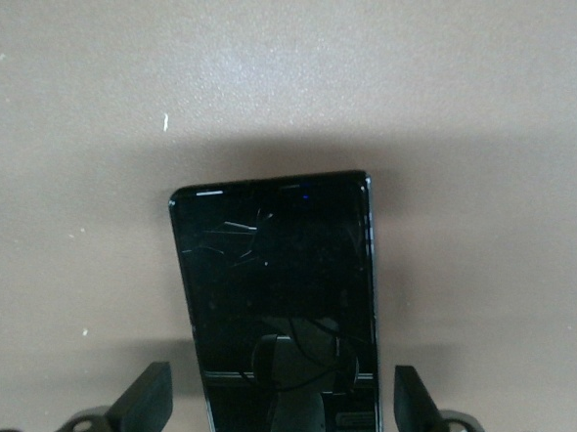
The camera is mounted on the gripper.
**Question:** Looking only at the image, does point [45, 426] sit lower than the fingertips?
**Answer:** Yes.

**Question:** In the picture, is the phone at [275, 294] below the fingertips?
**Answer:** No.

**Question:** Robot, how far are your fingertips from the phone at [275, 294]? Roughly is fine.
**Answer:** Looks like 2 in.

